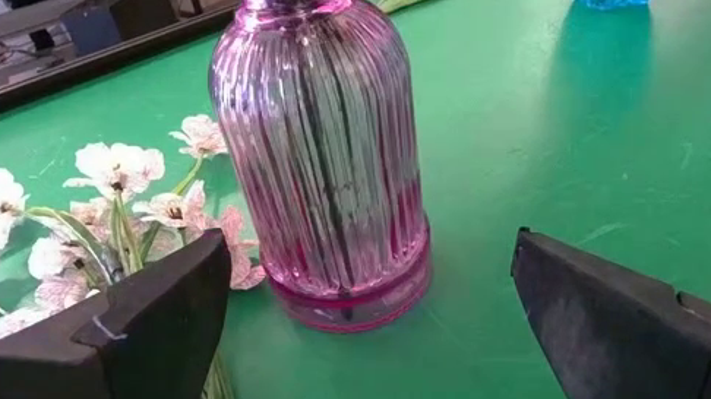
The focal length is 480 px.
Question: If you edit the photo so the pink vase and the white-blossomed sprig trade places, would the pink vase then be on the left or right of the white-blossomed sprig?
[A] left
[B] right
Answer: [A] left

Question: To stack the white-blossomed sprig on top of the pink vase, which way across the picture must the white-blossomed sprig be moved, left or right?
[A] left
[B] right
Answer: [B] right

